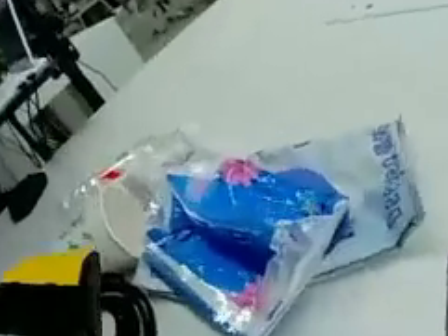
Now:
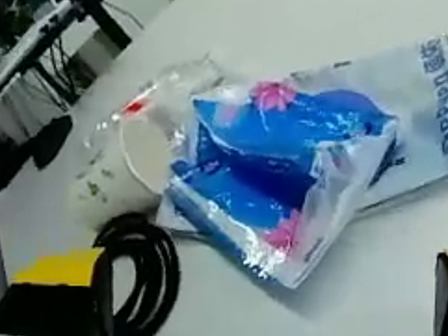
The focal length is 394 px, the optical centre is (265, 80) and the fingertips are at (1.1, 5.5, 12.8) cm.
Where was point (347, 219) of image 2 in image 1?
[304, 284]
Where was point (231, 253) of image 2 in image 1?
[202, 311]
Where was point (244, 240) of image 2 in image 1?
[214, 300]
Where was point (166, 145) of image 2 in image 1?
[142, 214]
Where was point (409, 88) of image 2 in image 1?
[360, 169]
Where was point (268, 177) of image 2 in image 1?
[234, 247]
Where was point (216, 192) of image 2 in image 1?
[188, 257]
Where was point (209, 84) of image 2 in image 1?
[180, 157]
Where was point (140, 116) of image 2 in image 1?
[117, 184]
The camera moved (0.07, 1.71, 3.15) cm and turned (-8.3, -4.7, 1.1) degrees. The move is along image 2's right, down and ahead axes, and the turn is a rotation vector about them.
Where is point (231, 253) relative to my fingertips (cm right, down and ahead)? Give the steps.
In image 1: (202, 311)
Lens distortion: too large to triangulate
Depth ≈ 20.2 cm
Right of the camera ≈ -1.9 cm
Down from the camera ≈ 9.6 cm
Offset = (right, down, depth) − fingertips = (-1.9, 9.6, 20.2) − (1.1, 5.5, 12.8) = (-3.0, 4.1, 7.4) cm
Between the fingers? no
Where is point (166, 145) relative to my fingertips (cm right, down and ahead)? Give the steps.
In image 1: (142, 214)
Lens distortion: too large to triangulate
Depth ≈ 29.8 cm
Right of the camera ≈ -7.7 cm
Down from the camera ≈ 5.1 cm
Offset = (right, down, depth) − fingertips = (-7.7, 5.1, 29.8) − (1.1, 5.5, 12.8) = (-8.8, -0.4, 17.0) cm
Between the fingers? no
